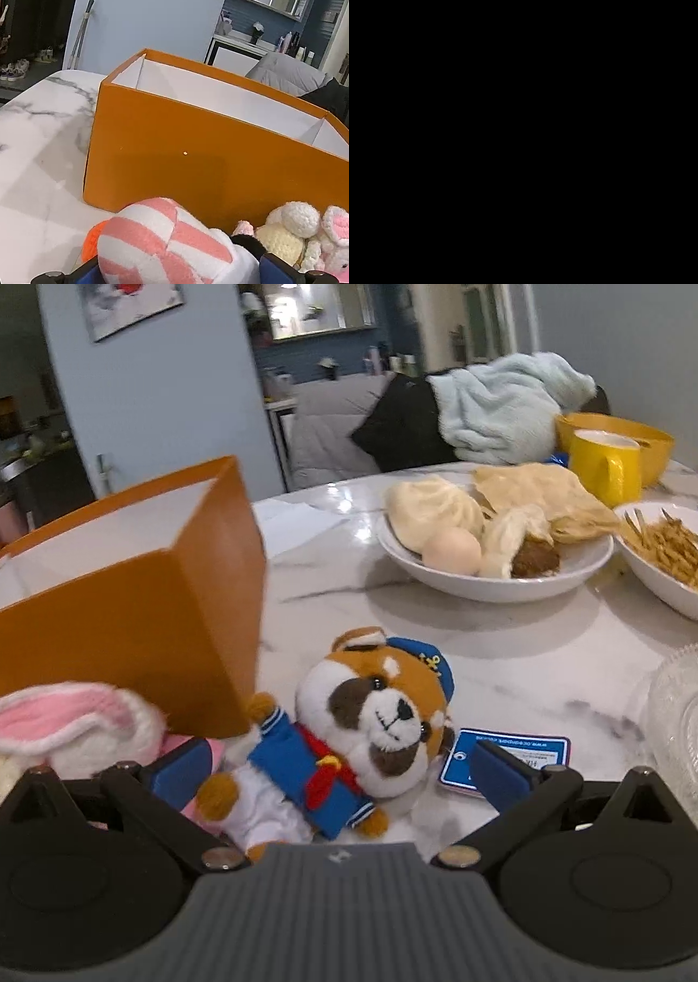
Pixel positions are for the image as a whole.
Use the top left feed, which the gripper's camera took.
lens-to-open orange box at (x=207, y=163) distance (cm):
21.5
the white plush toy at (x=175, y=276) z distance from camera (cm):
10.4
the point at (x=145, y=271) distance to camera (cm):
10.4
